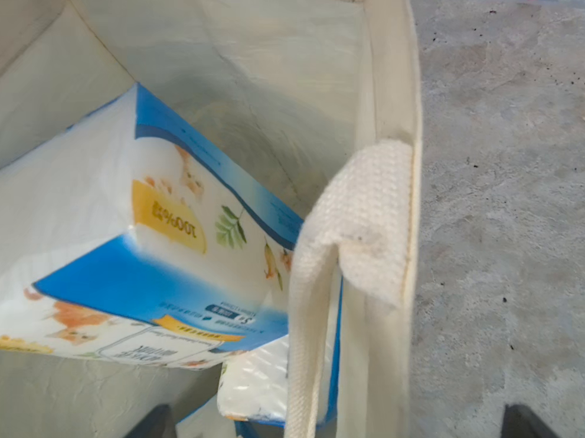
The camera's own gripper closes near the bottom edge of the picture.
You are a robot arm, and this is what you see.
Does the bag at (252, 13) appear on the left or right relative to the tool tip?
Left
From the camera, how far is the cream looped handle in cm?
~10.0 cm
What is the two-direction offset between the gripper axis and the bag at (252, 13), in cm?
Left by 4.2 cm, then up by 7.9 cm
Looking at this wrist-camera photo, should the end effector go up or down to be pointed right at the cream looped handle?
Up
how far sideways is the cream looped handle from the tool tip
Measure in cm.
Right by 0.1 cm
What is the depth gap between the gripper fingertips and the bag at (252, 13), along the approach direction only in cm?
~12.0 cm
